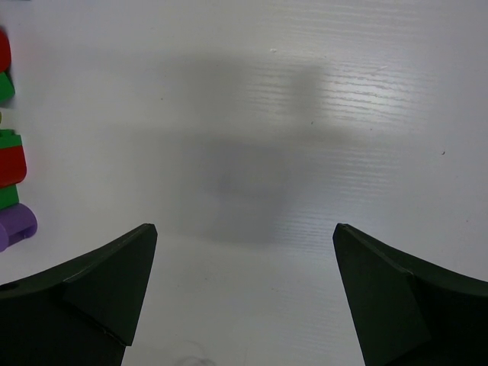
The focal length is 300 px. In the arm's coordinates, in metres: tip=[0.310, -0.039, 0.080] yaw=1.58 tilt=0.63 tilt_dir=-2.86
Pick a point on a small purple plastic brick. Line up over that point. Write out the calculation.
Small purple plastic brick: at (17, 219)
Going straight down, the gripper lands at: (267, 183)
Gap right in the image ≈ -0.229 m
Gap up in the image ≈ -0.039 m
Image right, in the arm's axes = (cos(yaw), sin(yaw)) = (cos(1.58), sin(1.58)) = (-0.009, 1.000)
Image up, in the arm's axes = (-sin(yaw), cos(yaw)) = (-1.000, -0.009)
Move = gap right × image right + gap up × image up = -0.229 × (-0.009, 1.000) + (-0.039) × (-1.000, -0.009) = (0.041, -0.229) m
New position = tip + move = (0.310, -0.039) + (0.041, -0.229) = (0.351, -0.268) m
Distance to move = √(0.041² + (-0.229)²) = 0.233 m
Lined up to begin with (within 0.02 m)? 0.233 ≥ 0.02, so no
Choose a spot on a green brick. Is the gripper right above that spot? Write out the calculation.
Green brick: at (9, 196)
Going straight down, the gripper lands at: (267, 183)
Gap right in the image ≈ -0.241 m
Gap up in the image ≈ -0.020 m
Image right, in the arm's axes = (cos(yaw), sin(yaw)) = (cos(1.58), sin(1.58)) = (-0.009, 1.000)
Image up, in the arm's axes = (-sin(yaw), cos(yaw)) = (-1.000, -0.009)
Move = gap right × image right + gap up × image up = -0.241 × (-0.009, 1.000) + (-0.020) × (-1.000, -0.009) = (0.022, -0.241) m
New position = tip + move = (0.310, -0.039) + (0.022, -0.241) = (0.332, -0.280) m
Distance to move = √(0.022² + (-0.241)²) = 0.242 m
Lined up (within 0.02 m)? 0.242 ≥ 0.02, so no
